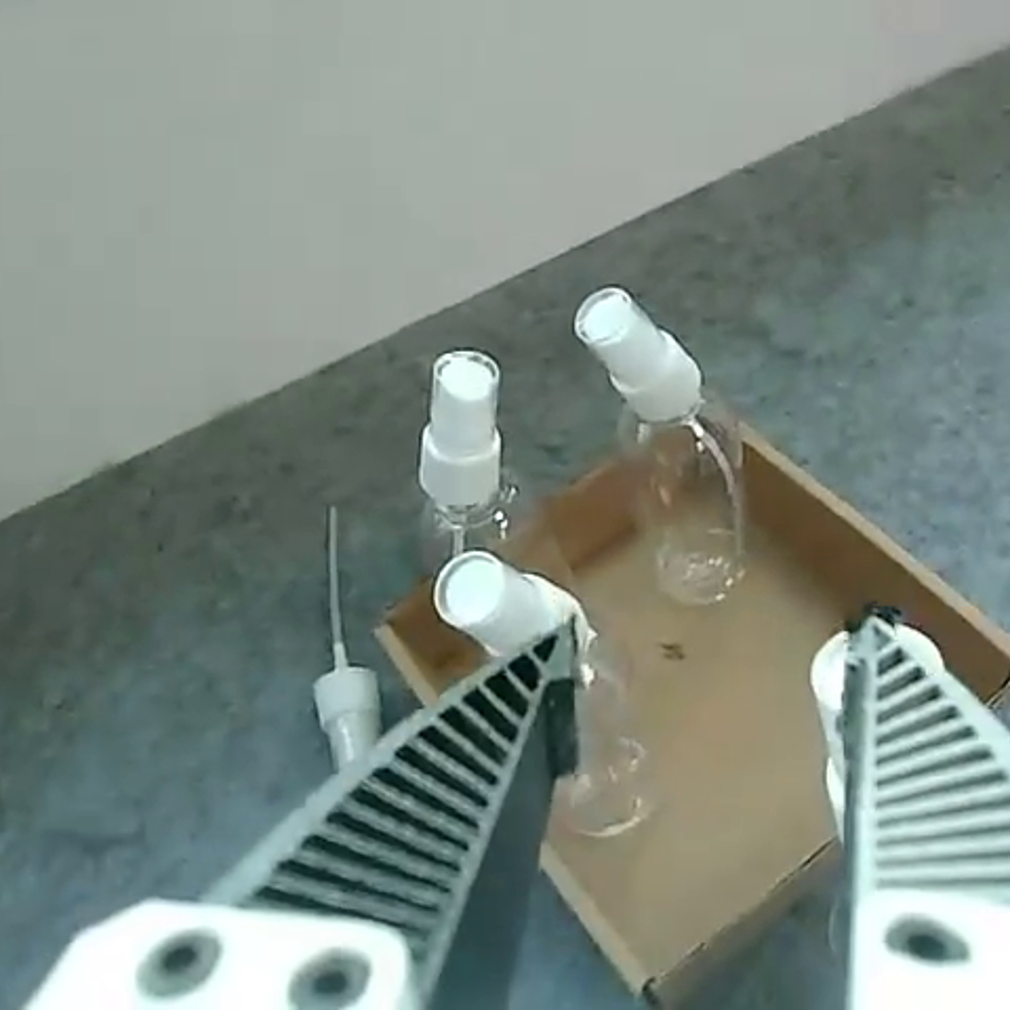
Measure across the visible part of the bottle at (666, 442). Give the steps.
Physical size ~ 3.8 cm
Opposite edges: (626, 456), (736, 420)
Size in the image = sqrt((736 - 626)**2 + (456 - 420)**2) = 116 px
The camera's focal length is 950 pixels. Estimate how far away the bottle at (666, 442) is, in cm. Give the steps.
Depth = focal length * physical size / size in the image = 950 * 3.8 / 116 = 31.1 cm
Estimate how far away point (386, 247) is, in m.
0.45
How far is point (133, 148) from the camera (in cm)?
37.2
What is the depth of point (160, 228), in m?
0.40
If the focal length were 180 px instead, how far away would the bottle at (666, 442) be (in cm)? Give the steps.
Depth = focal length * physical size / size in the image = 180 * 3.8 / 116 = 5.9 cm
